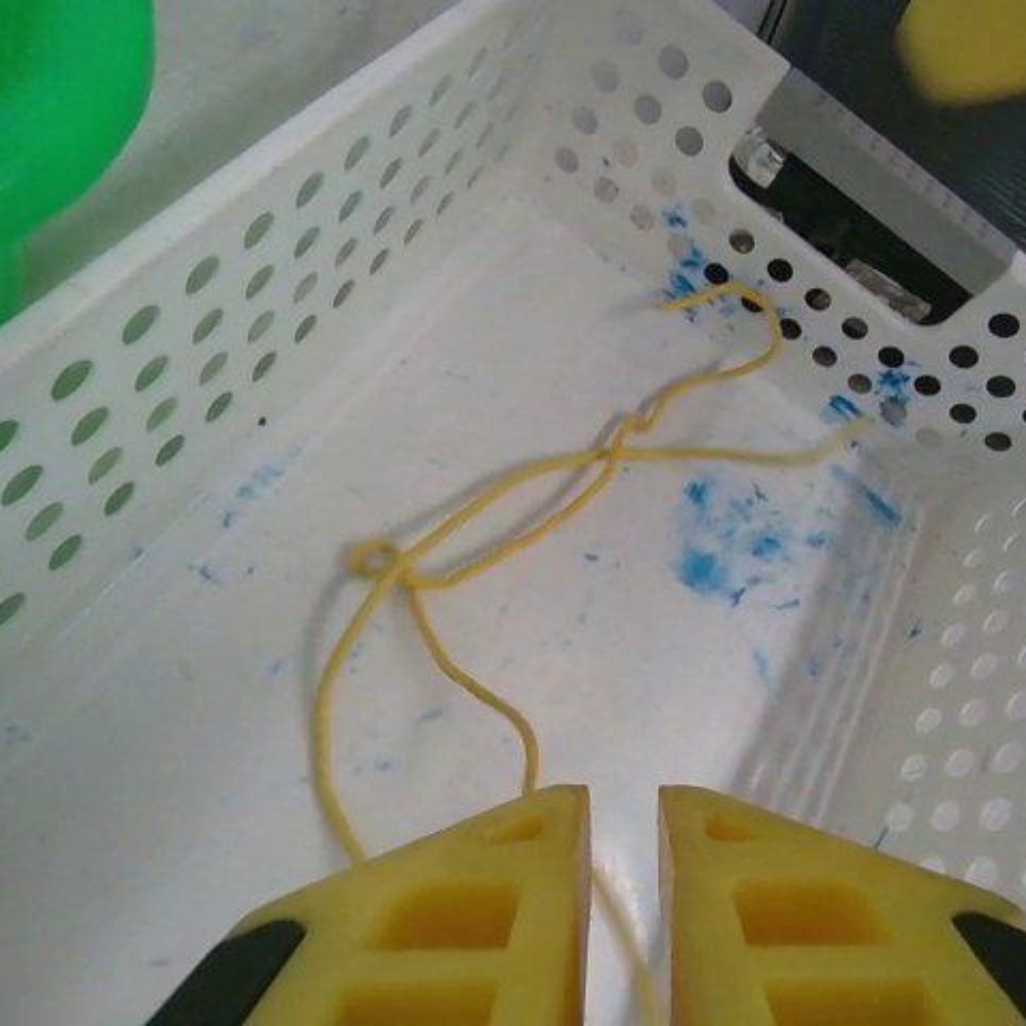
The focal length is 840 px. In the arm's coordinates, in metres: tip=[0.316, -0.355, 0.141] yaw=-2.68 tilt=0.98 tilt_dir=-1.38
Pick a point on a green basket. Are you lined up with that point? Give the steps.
Green basket: at (48, 75)
Where the gripper would land if lowered vertically: (432, 888)
Offset right in the image ≈ -0.086 m
Offset up in the image ≈ 0.105 m
Image right, in the arm's axes = (cos(yaw), sin(yaw)) = (cos(-2.68), sin(-2.68)) = (-0.895, -0.445)
Image up, in the arm's axes = (-sin(yaw), cos(yaw)) = (0.445, -0.895)
Move = offset right × image right + offset up × image up = -0.086 × (-0.895, -0.445) + 0.105 × (0.445, -0.895) = (0.124, -0.056) m
New position = tip + move = (0.316, -0.355) + (0.124, -0.056) = (0.440, -0.411) m
Distance to move = √(0.124² + (-0.056)²) = 0.136 m
Lined up (within 0.02 m)? 0.136 ≥ 0.02, so no
